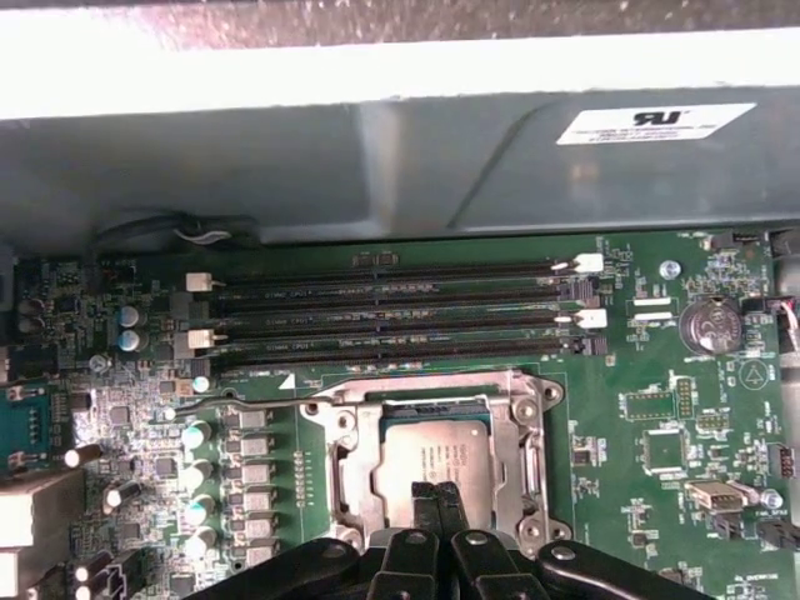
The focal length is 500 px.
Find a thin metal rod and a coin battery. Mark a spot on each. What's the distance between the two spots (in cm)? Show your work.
Thin metal rod: at (244, 403), depth ≈ 18.9 cm
Coin battery: at (711, 325), depth ≈ 19.3 cm
Offset across the image ≈ 18.5 cm
Depth offset = 19.3 − 18.9 = 0.4 cm
Total distance = √(offset across the image² + depth offset²) = √(18.5² + 0.4²) = 18.5 cm
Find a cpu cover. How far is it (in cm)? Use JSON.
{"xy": [531, 438], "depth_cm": 18.9}
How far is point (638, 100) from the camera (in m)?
0.079
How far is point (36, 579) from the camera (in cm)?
17.2
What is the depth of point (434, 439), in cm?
18.5
